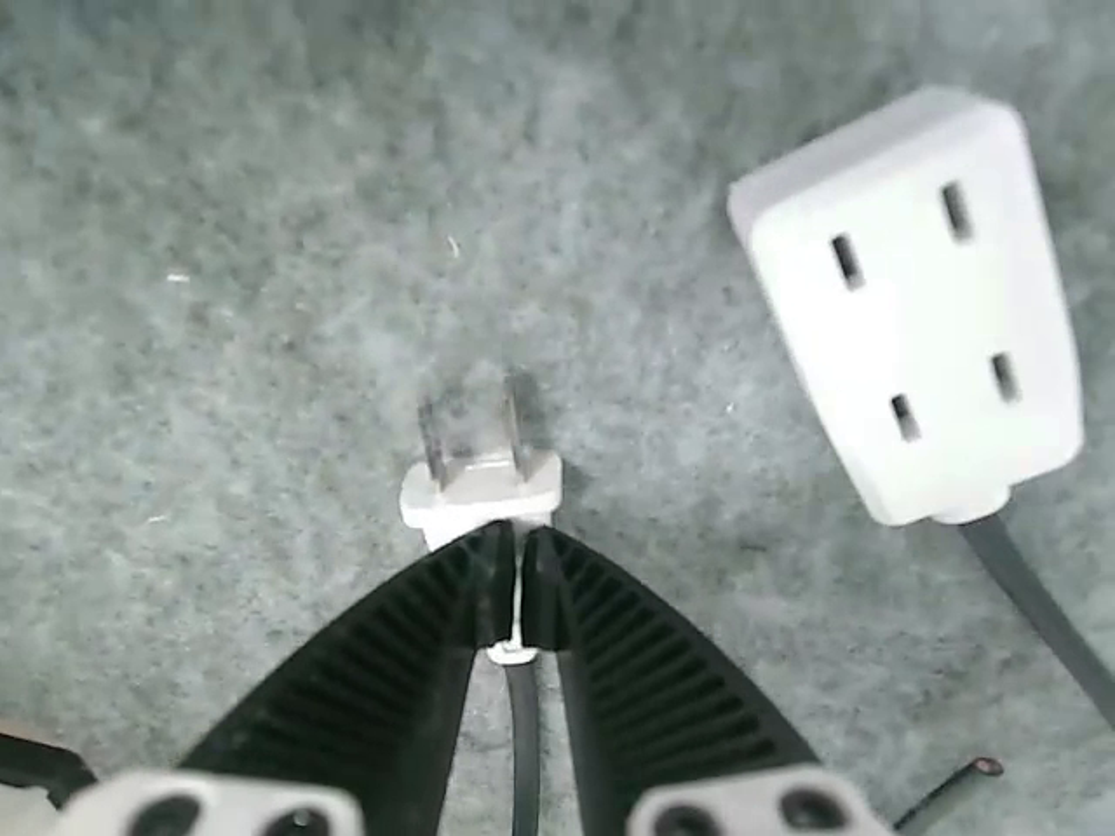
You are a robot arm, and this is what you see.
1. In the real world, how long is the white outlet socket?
approximately 4.8 cm
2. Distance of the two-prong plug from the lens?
approximately 12.1 cm
